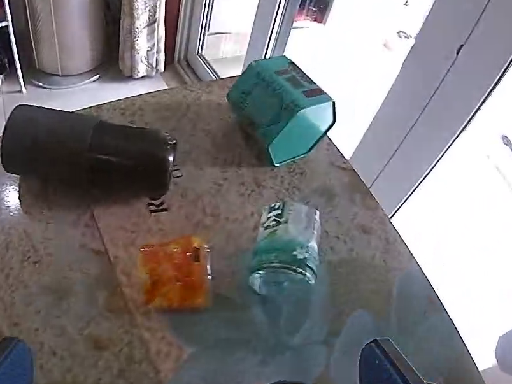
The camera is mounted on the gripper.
Suppose this photo were printed on window glass so it reads correctly from indoors. Seen from indoors, is the orange jar at pixel <176, 272> to the left or right of the black flask at pixel <90, 148>? Answer: right
If a banner gradually covered the image from the top down, which of the black flask at pixel <90, 148> or the orange jar at pixel <176, 272> would be hidden first? Answer: the black flask
Which would survive longer if the image were gradually cropped from the right: the orange jar at pixel <176, 272> or the black flask at pixel <90, 148>? Answer: the black flask
If the picture loses rows of pixels from its bottom, does the orange jar at pixel <176, 272> outlast the black flask at pixel <90, 148>? Answer: no
